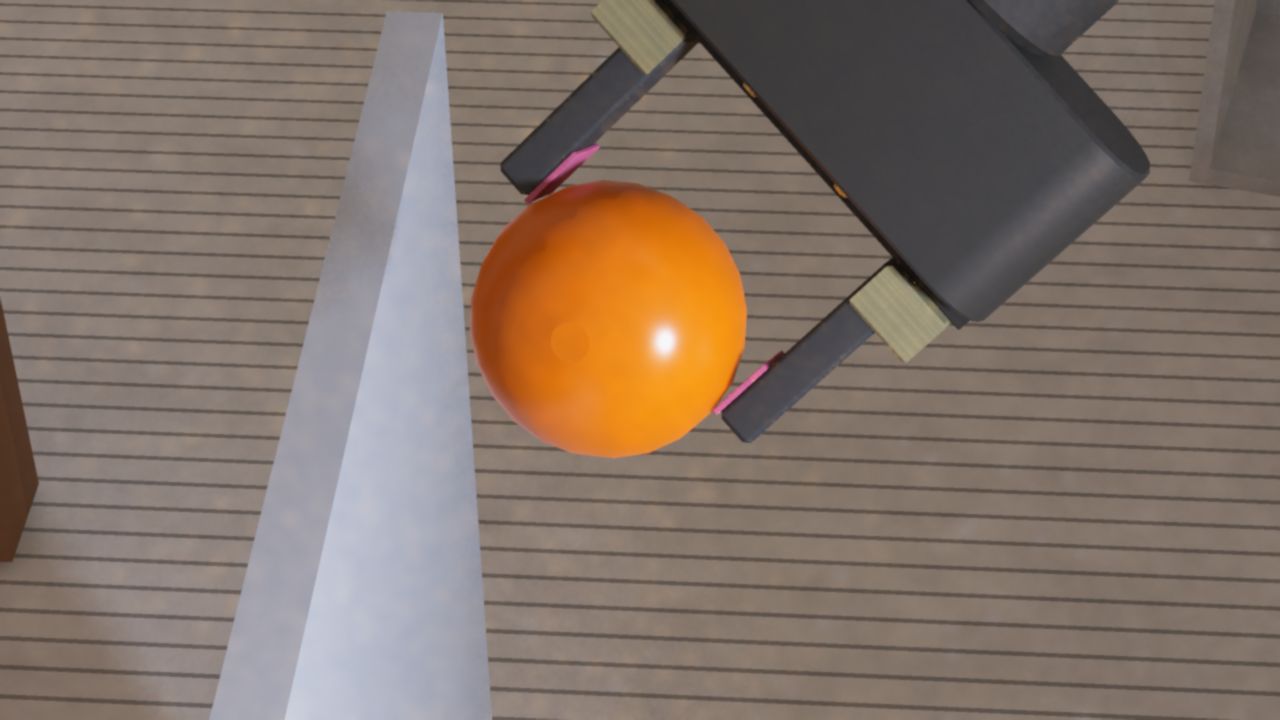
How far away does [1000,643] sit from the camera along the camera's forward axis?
187.9 cm

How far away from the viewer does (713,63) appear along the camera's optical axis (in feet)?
7.852

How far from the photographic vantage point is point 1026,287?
2.161 m

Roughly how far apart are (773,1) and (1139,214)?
1.571 meters

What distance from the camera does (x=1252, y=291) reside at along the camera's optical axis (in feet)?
7.067

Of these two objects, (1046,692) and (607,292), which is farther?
(1046,692)

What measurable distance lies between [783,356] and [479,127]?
1.619 m

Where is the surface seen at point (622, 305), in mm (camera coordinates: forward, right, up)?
(711, -4, 14)

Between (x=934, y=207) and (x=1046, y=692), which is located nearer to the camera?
(x=934, y=207)

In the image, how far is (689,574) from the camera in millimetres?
1932

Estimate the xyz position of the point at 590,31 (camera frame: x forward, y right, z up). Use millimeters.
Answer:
(2432, -42, 282)

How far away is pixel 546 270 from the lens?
717 mm

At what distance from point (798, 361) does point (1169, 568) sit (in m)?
1.252

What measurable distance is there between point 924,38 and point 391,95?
317 mm

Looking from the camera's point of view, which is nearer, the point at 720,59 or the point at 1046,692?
the point at 720,59

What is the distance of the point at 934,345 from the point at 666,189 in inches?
10.96

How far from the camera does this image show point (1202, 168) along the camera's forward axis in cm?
224.8

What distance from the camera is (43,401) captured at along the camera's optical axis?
2.076m

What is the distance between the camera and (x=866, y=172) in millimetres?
701

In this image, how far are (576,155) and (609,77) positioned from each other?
22 mm

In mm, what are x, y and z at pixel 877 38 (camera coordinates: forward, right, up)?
(694, 58, 79)
